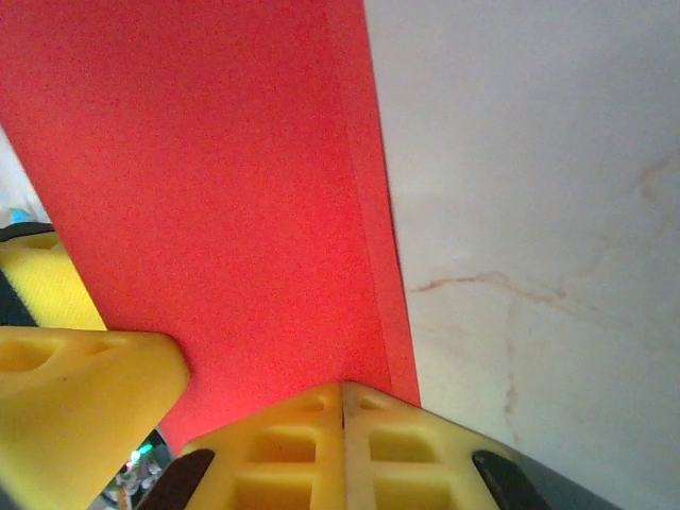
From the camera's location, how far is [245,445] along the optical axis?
6.7 cm

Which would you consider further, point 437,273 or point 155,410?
point 155,410

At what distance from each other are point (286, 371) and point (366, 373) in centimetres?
2.2

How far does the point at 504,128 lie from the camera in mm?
47

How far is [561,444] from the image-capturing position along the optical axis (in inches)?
2.25

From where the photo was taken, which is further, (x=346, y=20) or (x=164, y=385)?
(x=164, y=385)

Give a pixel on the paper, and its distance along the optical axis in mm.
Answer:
[214, 181], 80 mm

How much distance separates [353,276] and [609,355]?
0.039 m

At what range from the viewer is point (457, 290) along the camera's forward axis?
0.060 meters

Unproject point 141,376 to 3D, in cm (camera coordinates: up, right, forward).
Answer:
(-2.7, -4.4, 9.2)

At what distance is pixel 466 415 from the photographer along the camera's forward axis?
0.069 m

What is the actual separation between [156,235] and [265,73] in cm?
4.8

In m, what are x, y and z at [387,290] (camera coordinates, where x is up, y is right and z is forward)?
(-0.006, 0.008, 0.070)

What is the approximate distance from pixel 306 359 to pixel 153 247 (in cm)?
4.4

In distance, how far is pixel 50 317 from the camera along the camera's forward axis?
0.441 ft

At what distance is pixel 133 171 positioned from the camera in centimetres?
8.8

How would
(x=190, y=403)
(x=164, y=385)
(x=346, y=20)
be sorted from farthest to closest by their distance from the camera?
(x=190, y=403), (x=164, y=385), (x=346, y=20)

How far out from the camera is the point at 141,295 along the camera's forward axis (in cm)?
10.6
